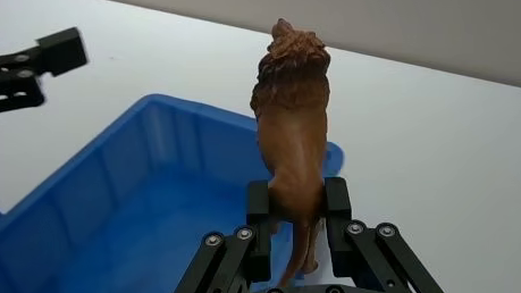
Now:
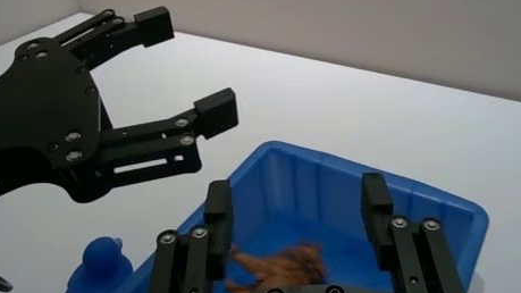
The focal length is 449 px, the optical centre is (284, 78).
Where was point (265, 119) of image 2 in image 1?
[157, 79]
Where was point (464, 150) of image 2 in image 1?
[344, 104]
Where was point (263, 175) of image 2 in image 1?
[145, 127]
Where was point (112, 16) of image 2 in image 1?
out of view
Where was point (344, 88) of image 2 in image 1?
[238, 48]
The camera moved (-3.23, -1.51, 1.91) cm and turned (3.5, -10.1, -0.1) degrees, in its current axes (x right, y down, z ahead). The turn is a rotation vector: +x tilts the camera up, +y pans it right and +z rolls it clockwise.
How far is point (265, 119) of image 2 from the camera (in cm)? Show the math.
Same point in image 1: (157, 79)
Lens distortion: small
Without the rotation = (157, 79) rotated by (-3.5, 10.1, 0.1) degrees = (239, 106)
Shift in x = 239 − 265 = -26 px
Pixels from centre = 239 − 284 = -45 px
Depth = (focal length × move right − pixels from centre × move ahead) / shift = (449 × (-3.23) − (-45) × 1.91) / (-26) = (-1450.27 − (-85.95)) / (-26) = -1364.32 / (-26) = 52.5 cm
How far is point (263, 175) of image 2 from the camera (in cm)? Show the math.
Same point in image 1: (145, 127)
Lens distortion: small
Without the rotation = (145, 127) rotated by (-3.5, 10.1, 0.1) degrees = (227, 152)
Shift in x = 227 − 263 = -36 px
Pixels from centre = 227 − 284 = -57 px
Depth = (focal length × move right − pixels from centre × move ahead) / shift = (449 × (-3.23) − (-57) × 1.91) / (-36) = (-1450.27 − (-108.87)) / (-36) = -1341.4 / (-36) = 37.3 cm
